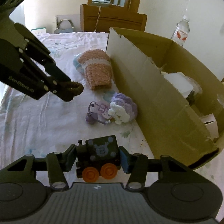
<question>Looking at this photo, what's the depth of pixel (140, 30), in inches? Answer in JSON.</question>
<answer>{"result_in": 25.5}</answer>
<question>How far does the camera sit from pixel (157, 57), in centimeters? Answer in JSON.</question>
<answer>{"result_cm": 35.8}</answer>
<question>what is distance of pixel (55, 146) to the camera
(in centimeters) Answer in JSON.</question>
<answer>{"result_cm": 16.4}</answer>
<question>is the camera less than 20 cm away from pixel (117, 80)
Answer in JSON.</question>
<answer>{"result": false}</answer>
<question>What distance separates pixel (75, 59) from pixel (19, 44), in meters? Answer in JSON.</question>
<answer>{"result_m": 0.155}</answer>
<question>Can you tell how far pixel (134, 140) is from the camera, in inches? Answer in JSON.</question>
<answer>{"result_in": 7.8}</answer>
